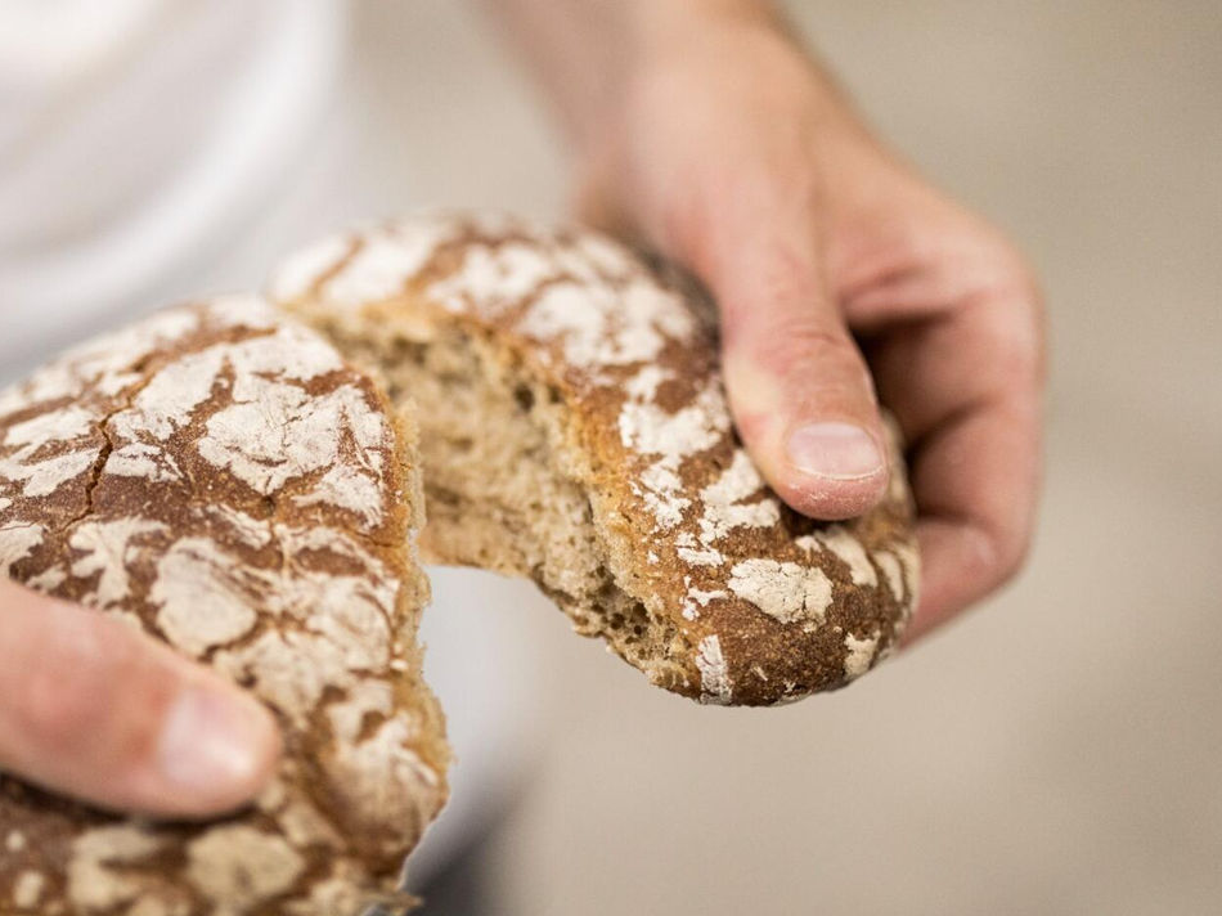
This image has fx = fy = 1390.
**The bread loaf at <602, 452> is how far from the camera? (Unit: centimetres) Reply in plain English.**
It's roughly 22.6 cm from the lens.

